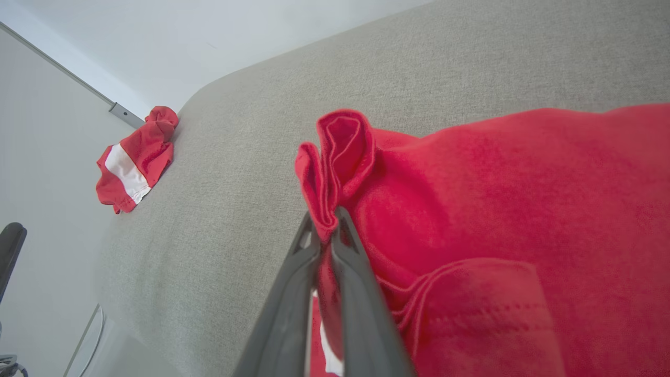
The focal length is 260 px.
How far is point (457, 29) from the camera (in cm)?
24.9
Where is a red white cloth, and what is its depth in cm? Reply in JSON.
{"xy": [136, 157], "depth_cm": 42.8}
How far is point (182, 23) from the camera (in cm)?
61.6
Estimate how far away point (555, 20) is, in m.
0.200
